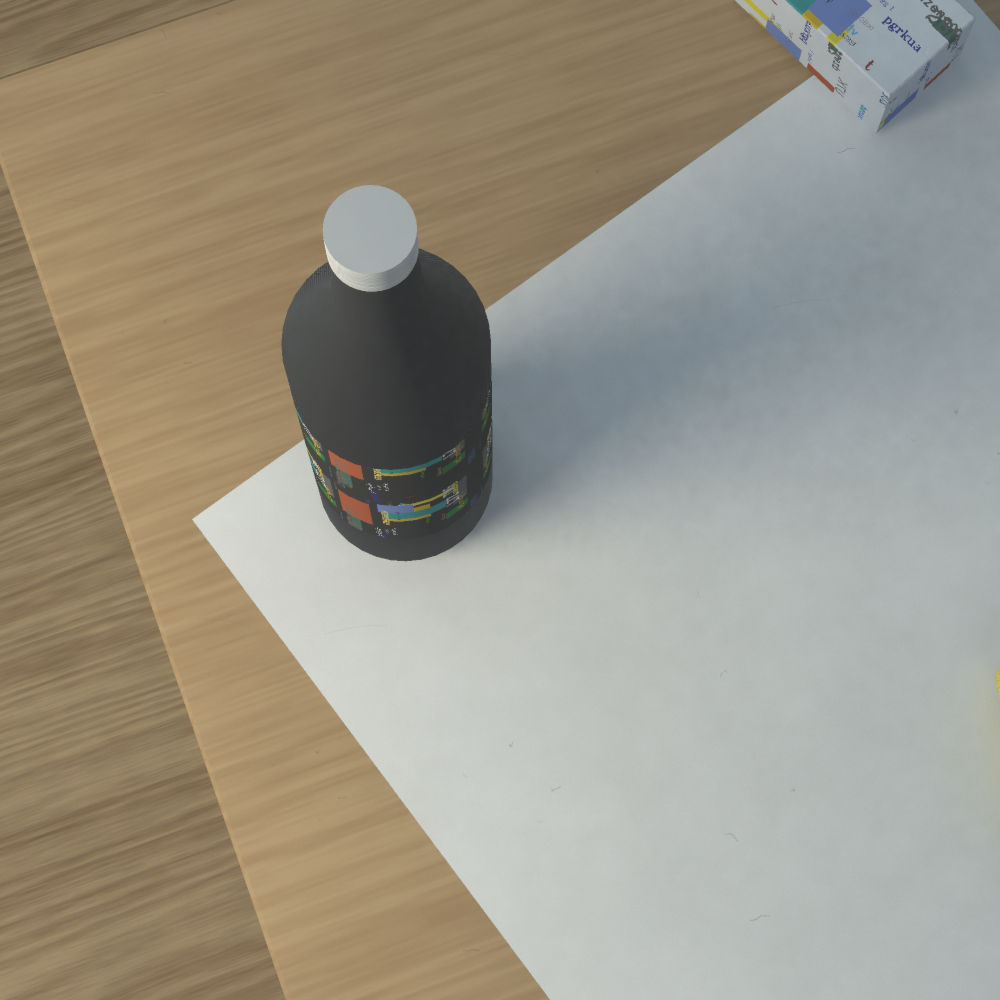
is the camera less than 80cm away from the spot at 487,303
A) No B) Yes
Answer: A
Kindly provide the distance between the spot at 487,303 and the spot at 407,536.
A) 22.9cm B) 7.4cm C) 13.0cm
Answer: C
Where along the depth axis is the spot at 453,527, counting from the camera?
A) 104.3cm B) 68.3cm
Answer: A
